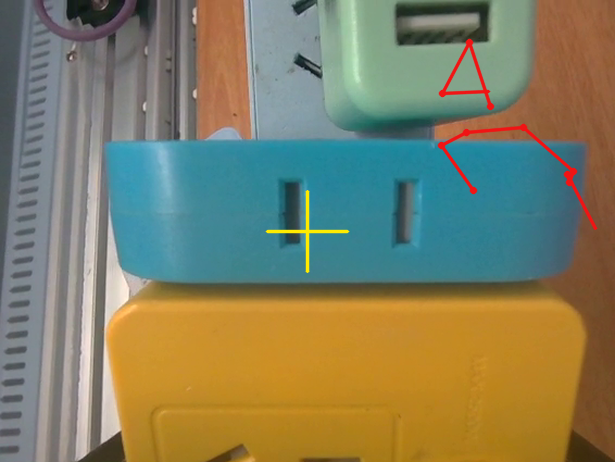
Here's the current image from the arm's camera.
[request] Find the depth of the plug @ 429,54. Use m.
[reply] 0.05
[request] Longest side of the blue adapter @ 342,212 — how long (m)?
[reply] 0.06
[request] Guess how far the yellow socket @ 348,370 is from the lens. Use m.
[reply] 0.05
